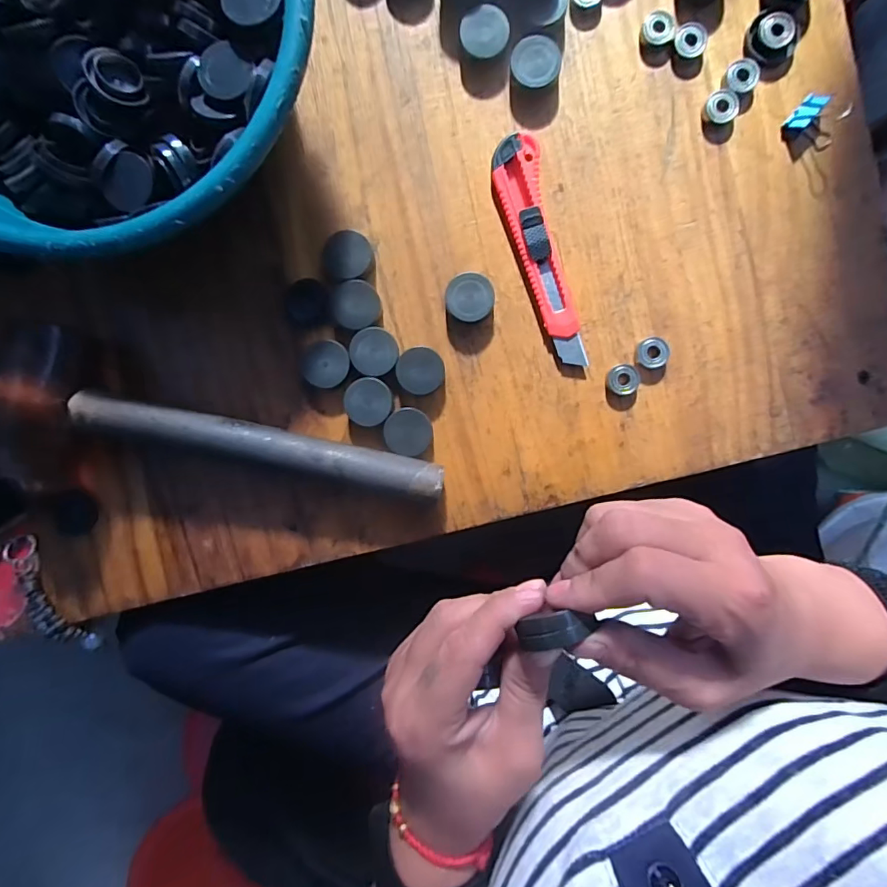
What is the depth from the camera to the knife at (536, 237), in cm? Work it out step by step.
Edges: (507, 135), (560, 364)
True size across the line of sight ≈ 16.0 cm
Size in the image = √((560 - 507)² + (364 - 135)²) = 235 px
Focal length ≈ 490 px
Distance = focal length × true size / size in the image = 490 × 16.0 / 235 = 33.4 cm
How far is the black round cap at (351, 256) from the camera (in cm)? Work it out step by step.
Edges: (321, 256), (374, 256)
True size across the line of sight ≈ 3.6 cm
Size in the image = 374 - 321 = 53 px
Distance = focal length × true size / size in the image = 490 × 3.6 / 53 = 33.3 cm
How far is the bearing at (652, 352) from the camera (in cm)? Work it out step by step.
Edges: (635, 354), (670, 354)
True size across the line of sight ≈ 2.4 cm
Size in the image = 670 - 635 = 35 px
Distance = focal length × true size / size in the image = 490 × 2.4 / 35 = 33.6 cm
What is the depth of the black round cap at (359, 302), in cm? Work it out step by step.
Edges: (330, 305), (381, 305)
True size across the line of sight ≈ 3.5 cm
Size in the image = 381 - 330 = 51 px
Distance = focal length × true size / size in the image = 490 × 3.5 / 51 = 33.6 cm
